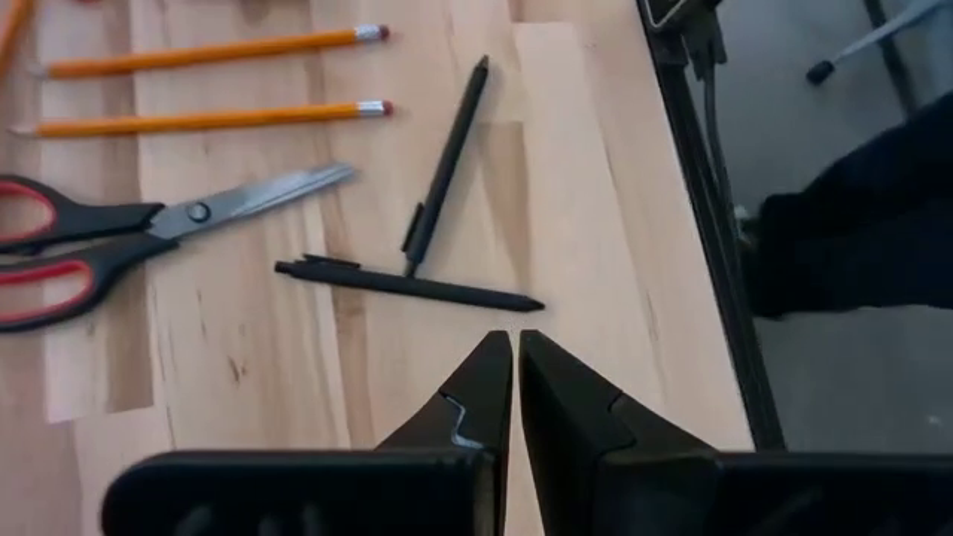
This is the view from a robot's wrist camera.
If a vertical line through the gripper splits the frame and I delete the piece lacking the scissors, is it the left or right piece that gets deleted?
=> right
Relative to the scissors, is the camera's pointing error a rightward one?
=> yes
